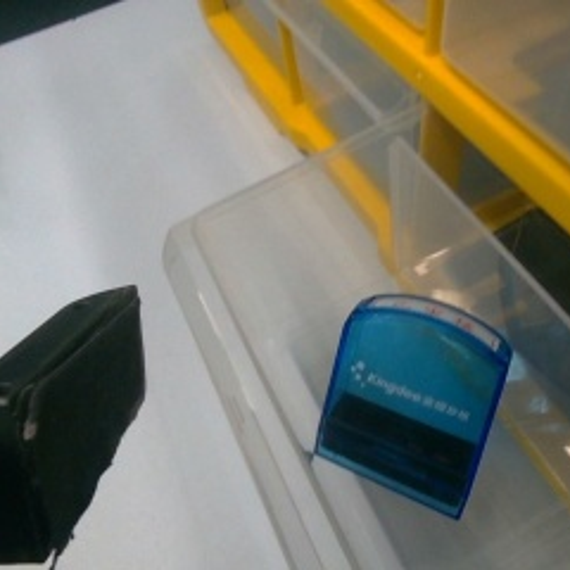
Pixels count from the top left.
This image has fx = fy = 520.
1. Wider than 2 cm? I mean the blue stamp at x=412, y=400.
Yes.
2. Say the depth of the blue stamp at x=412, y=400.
Estimated at 15.0 cm.
